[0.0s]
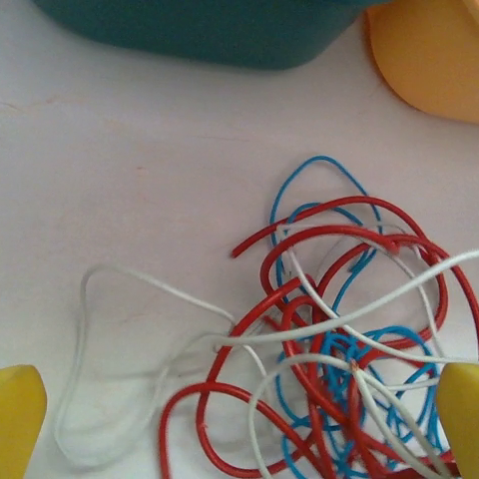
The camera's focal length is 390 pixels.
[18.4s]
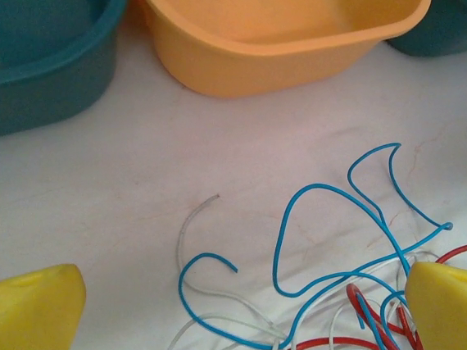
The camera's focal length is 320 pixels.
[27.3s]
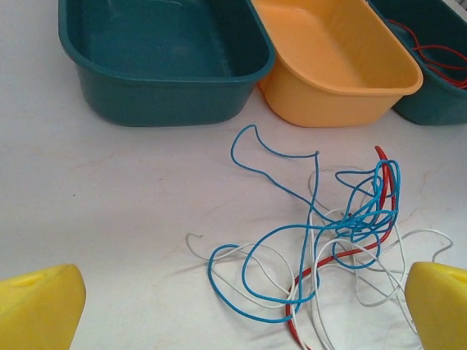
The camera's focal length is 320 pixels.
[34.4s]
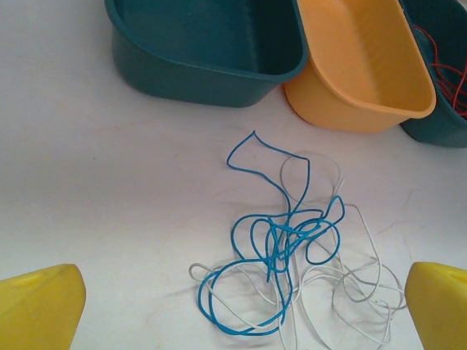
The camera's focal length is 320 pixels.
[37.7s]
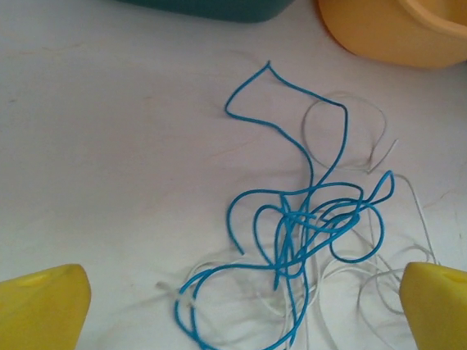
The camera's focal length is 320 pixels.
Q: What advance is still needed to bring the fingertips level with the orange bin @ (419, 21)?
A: 0.123 m.
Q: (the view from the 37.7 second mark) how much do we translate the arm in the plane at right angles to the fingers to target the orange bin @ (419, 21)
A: Right: 0.097 m, up: 0.065 m.
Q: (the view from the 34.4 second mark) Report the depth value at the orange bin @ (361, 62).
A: 0.414 m.
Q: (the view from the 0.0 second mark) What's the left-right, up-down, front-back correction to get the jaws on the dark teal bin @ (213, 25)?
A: Left: 0.009 m, up: 0.080 m, forward: 0.089 m.
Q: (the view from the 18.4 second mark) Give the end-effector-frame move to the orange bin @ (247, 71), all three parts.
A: Right: 0.002 m, up: 0.043 m, forward: 0.091 m.
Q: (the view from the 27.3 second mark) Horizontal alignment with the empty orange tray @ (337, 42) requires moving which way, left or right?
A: Right.
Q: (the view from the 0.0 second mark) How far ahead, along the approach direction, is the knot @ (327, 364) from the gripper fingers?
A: 0.042 m.
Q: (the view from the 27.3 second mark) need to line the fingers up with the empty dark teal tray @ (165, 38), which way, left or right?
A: Left.
